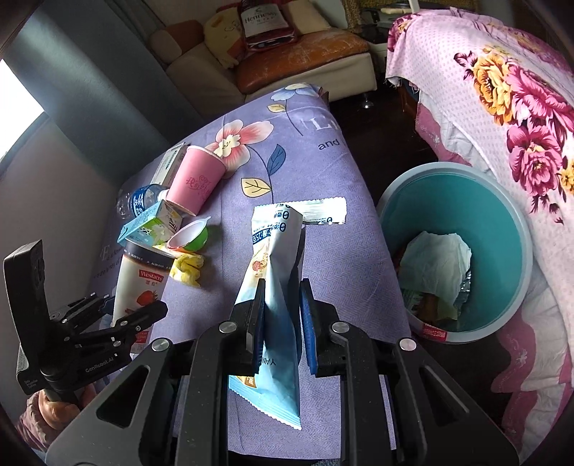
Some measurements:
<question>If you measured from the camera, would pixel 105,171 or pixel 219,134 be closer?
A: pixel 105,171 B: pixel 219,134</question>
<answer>B</answer>
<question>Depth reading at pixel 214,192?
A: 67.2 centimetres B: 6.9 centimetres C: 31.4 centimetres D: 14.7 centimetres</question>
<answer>C</answer>
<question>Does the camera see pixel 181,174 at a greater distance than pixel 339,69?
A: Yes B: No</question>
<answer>B</answer>
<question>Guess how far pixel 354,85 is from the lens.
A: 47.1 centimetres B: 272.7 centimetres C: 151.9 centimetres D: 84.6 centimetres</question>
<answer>D</answer>
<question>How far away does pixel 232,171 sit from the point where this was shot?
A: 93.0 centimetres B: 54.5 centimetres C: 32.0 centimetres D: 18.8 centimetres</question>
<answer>C</answer>
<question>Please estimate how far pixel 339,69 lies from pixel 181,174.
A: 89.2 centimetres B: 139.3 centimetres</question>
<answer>A</answer>
